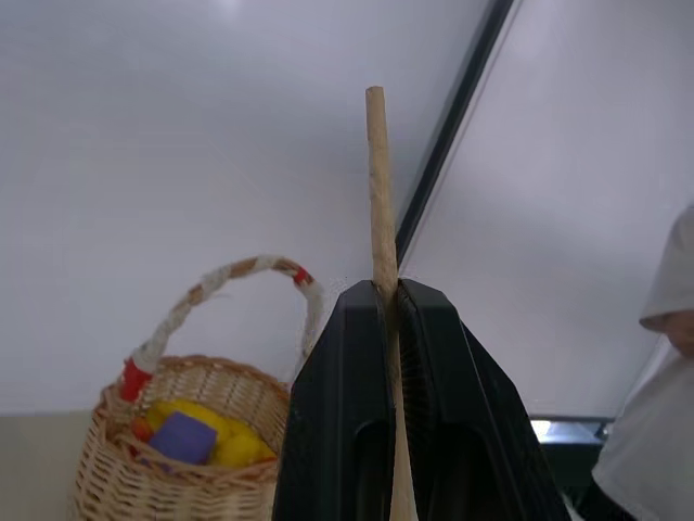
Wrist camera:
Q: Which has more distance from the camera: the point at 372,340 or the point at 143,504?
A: The point at 143,504
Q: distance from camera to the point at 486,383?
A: 6.5 cm
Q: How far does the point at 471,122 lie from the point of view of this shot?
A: 91.6 cm
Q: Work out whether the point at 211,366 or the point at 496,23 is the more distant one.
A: The point at 496,23
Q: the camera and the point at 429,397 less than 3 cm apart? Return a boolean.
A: False
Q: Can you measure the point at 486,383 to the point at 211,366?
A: 45.9 cm
